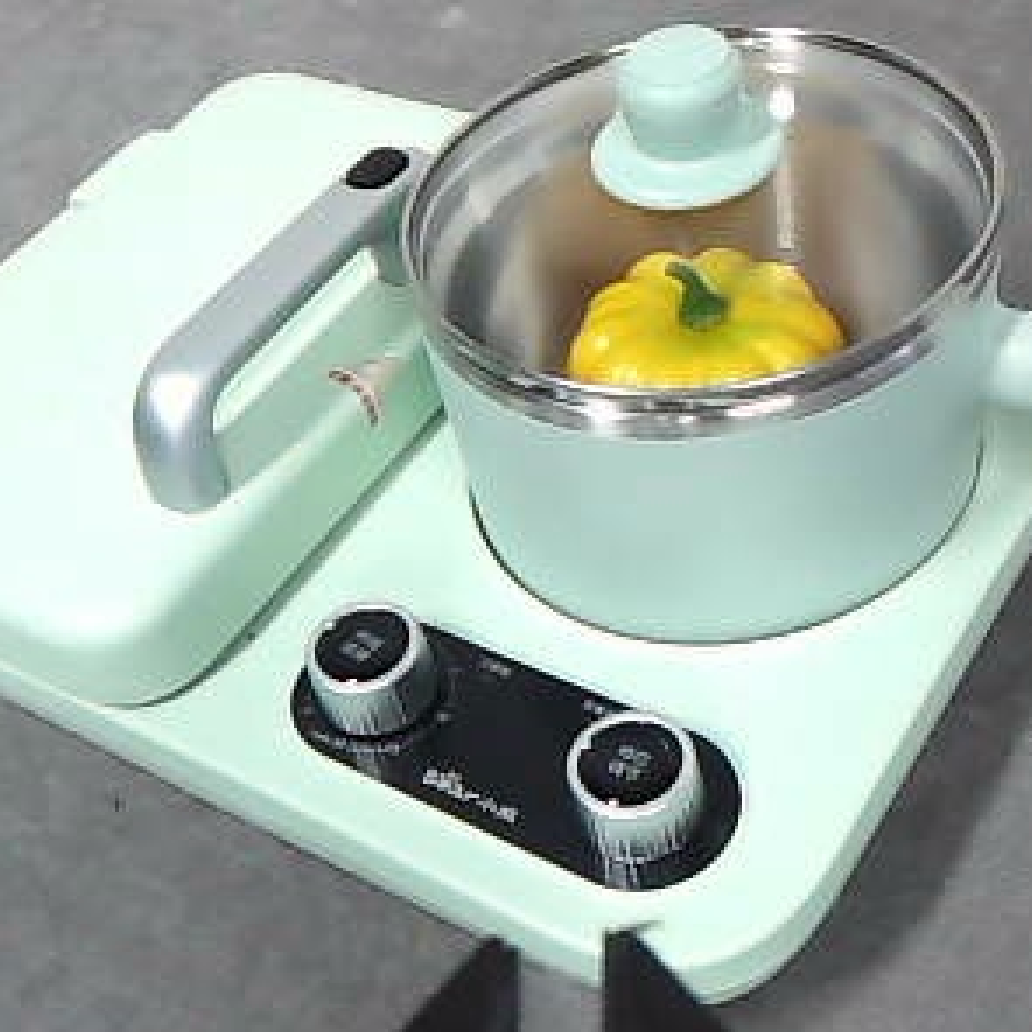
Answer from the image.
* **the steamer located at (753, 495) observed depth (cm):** 39.2
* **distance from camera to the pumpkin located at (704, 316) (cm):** 44.2
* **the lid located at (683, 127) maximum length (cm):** 15.3
